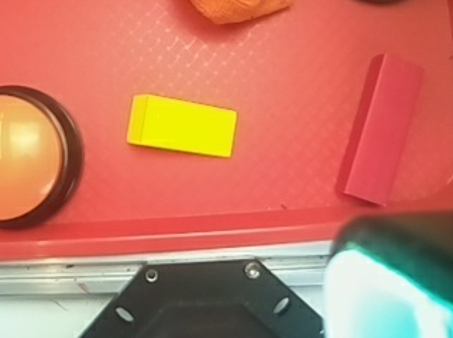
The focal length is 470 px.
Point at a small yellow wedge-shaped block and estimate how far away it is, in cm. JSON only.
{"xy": [179, 126], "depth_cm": 28.7}
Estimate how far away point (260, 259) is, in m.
0.28
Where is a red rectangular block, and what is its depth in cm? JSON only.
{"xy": [381, 128], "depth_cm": 28.9}
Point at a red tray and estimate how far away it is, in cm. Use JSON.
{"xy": [102, 33], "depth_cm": 30.4}
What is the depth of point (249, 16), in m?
0.29
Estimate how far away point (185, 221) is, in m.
0.29
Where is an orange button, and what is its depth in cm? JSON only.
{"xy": [4, 152], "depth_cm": 26.0}
